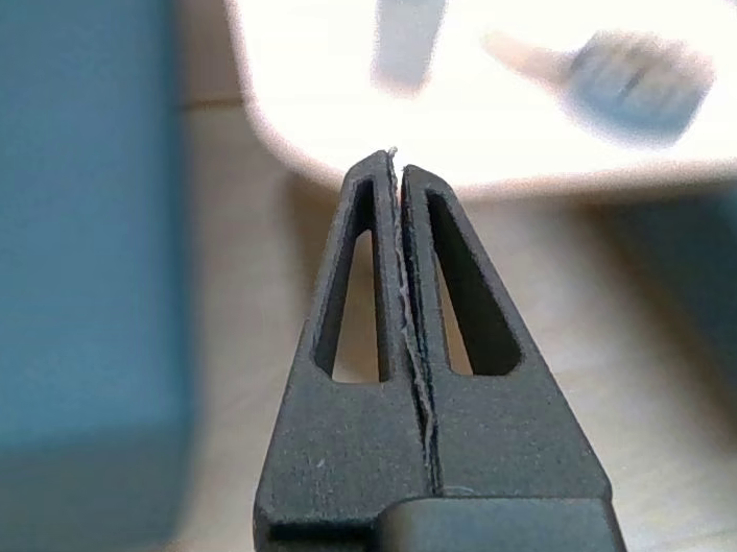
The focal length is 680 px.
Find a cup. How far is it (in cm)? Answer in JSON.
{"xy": [410, 23], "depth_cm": 60.8}
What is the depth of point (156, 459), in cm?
75.8
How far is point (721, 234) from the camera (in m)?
1.117
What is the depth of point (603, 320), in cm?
141.3
